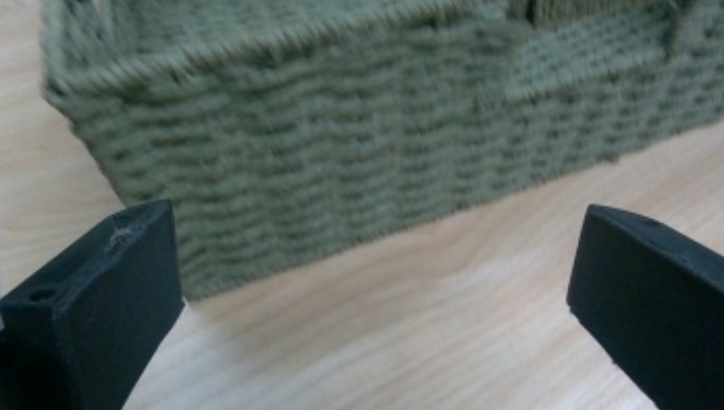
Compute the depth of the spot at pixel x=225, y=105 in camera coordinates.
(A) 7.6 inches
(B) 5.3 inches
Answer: (B) 5.3 inches
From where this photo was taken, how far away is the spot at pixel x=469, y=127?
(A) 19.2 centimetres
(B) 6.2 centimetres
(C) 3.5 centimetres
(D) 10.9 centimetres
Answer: (A) 19.2 centimetres
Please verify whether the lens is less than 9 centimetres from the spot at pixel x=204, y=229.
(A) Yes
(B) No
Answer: (B) No
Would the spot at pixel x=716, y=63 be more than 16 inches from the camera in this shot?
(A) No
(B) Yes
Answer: (A) No
